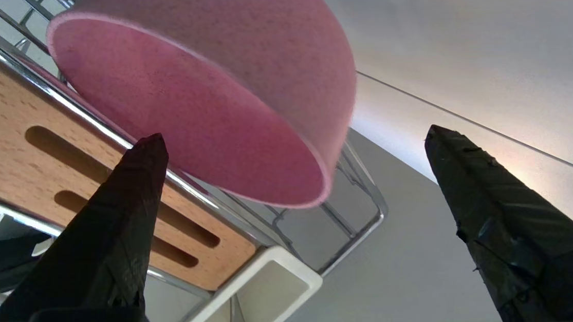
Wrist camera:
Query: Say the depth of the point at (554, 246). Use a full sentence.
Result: The camera sees the point at (554, 246) at a depth of 0.073 meters.
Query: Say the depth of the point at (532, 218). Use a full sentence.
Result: The camera sees the point at (532, 218) at a depth of 0.081 meters.
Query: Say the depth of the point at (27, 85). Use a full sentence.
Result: The camera sees the point at (27, 85) at a depth of 0.119 meters.
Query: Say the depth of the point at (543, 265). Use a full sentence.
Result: The camera sees the point at (543, 265) at a depth of 0.072 meters.
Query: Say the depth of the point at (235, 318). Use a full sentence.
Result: The camera sees the point at (235, 318) at a depth of 0.254 meters.
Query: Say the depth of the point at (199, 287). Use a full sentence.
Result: The camera sees the point at (199, 287) at a depth of 0.206 meters.
